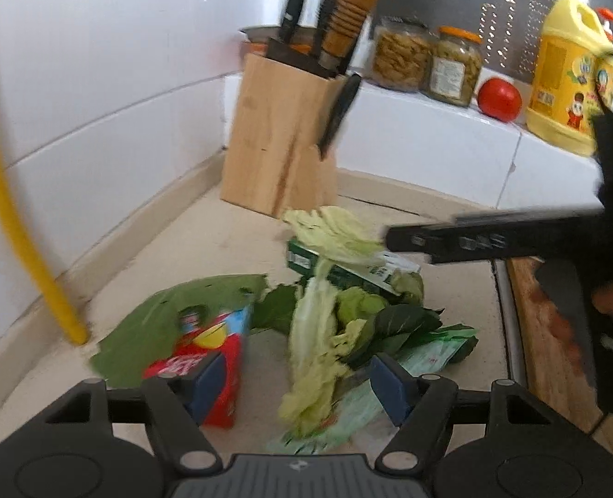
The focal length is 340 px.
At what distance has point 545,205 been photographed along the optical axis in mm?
434

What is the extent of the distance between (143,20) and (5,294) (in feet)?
1.030

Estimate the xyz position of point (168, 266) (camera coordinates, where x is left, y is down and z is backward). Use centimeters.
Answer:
(15.6, 1.9, -36.7)

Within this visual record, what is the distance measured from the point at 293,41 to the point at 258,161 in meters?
0.161

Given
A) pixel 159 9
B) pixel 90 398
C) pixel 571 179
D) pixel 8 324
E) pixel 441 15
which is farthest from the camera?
pixel 441 15

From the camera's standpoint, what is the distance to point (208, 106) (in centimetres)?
47.4

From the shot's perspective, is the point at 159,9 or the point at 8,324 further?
the point at 159,9

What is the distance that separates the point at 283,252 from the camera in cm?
40.3

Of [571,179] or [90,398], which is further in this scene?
[571,179]

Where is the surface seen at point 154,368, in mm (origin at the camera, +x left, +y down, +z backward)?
(109, 85, -219)

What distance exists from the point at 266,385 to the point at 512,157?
441mm

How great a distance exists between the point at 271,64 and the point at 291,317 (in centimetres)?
27.5

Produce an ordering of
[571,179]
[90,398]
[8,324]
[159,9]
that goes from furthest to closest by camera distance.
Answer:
[571,179] → [159,9] → [8,324] → [90,398]

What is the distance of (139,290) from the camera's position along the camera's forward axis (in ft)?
1.095

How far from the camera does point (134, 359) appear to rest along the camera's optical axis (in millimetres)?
240

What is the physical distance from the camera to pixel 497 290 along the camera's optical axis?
37.7 cm

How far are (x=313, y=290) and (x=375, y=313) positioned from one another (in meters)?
0.067

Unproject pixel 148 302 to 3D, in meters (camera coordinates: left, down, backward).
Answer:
(0.139, 0.046, -0.277)

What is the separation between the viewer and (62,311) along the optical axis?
9.71 inches

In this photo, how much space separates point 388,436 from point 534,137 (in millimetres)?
436

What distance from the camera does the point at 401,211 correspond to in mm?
505

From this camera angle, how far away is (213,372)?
11.9 centimetres
